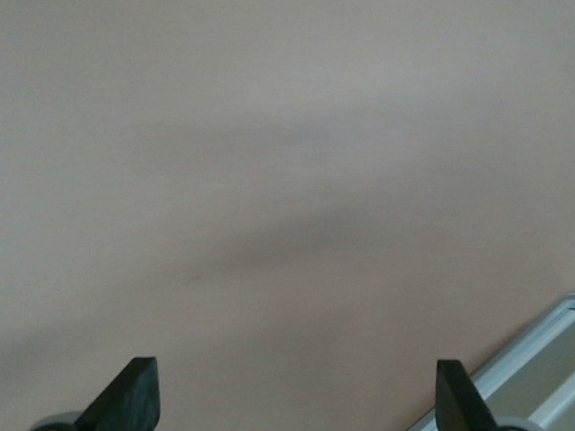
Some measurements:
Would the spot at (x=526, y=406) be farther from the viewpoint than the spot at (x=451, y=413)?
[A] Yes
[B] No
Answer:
[A]
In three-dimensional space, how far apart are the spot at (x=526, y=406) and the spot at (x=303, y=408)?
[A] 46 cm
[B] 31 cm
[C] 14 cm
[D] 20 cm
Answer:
[D]
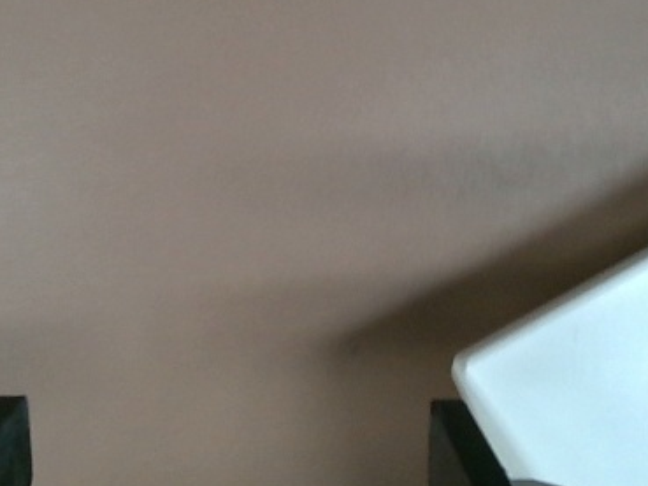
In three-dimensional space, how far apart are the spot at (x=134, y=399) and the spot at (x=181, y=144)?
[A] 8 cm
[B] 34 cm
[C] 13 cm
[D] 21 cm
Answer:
[C]
